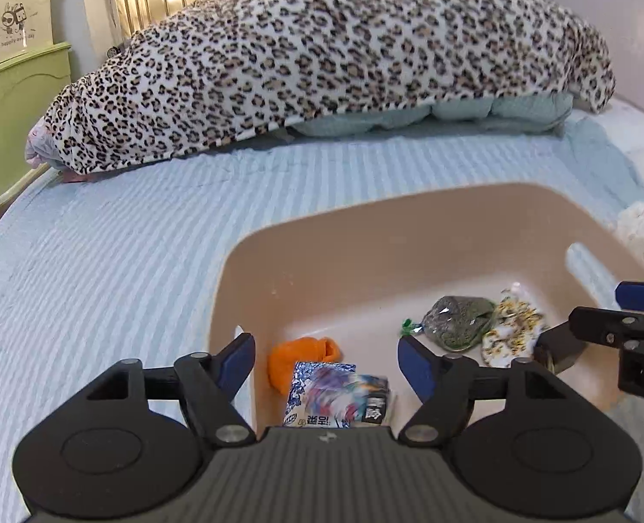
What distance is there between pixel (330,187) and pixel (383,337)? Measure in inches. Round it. 11 in.
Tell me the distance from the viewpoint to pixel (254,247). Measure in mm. 237 mm.
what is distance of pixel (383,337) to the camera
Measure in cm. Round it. 28 cm.
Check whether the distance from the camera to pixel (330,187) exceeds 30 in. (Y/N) N.
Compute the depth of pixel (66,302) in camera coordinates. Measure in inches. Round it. 13 in.
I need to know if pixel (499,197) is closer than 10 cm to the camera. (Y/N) N.
